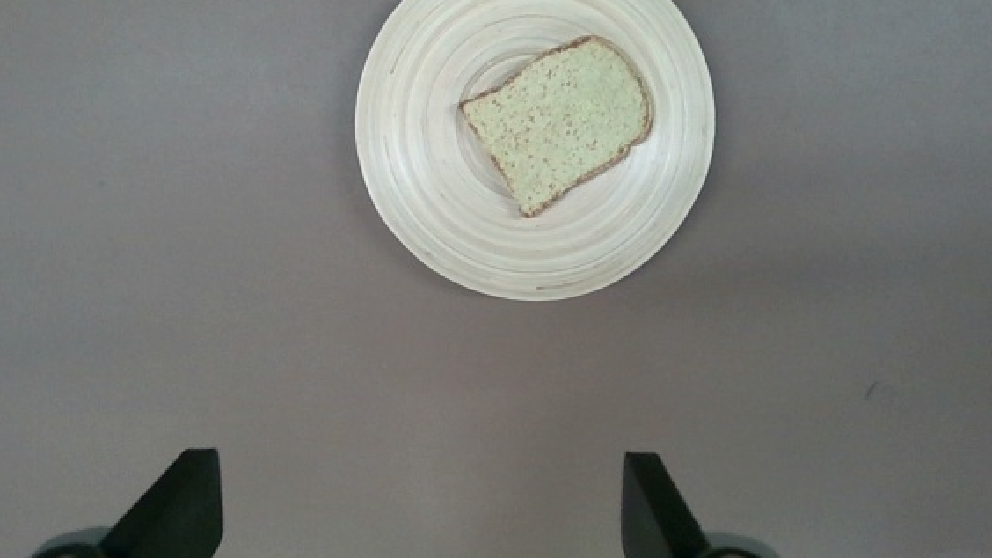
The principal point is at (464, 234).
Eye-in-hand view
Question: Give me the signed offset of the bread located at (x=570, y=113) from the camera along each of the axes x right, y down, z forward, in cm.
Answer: (9.0, -10.3, 58.1)

